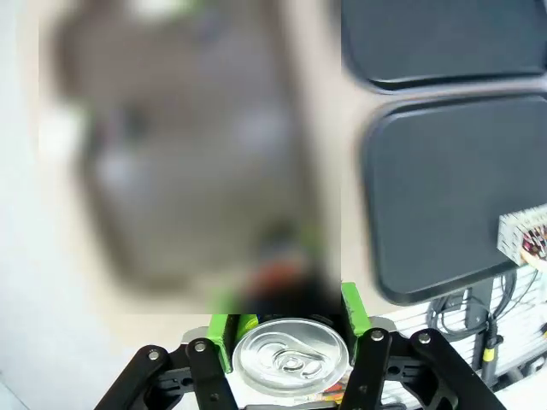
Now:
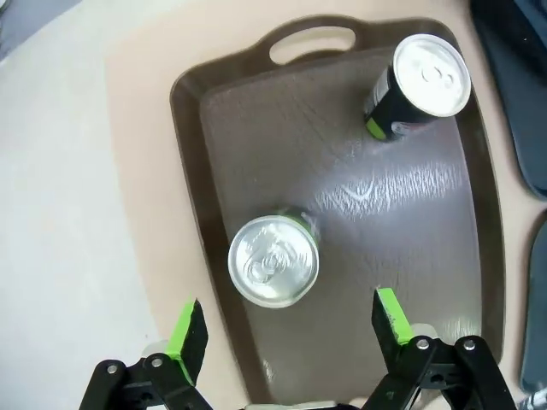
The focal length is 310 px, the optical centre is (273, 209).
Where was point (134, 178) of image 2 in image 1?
[29, 104]
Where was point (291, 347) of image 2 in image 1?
[136, 225]
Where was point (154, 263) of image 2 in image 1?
[44, 165]
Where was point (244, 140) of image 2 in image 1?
[91, 63]
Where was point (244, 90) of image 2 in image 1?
[92, 26]
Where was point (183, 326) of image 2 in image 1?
on the gripper
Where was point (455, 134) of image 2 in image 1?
[259, 33]
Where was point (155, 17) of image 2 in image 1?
out of view
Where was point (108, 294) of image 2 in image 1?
[21, 196]
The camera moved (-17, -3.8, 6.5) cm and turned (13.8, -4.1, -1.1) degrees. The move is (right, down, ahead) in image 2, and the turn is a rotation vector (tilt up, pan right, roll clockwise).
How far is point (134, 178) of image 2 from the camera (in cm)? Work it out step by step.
In image 1: (29, 104)
Lens distortion: too large to triangulate
Depth by eye: about 31.1 cm
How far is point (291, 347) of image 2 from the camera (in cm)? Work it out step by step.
In image 1: (136, 225)
Lens distortion: too large to triangulate
Depth by eye: about 30.3 cm
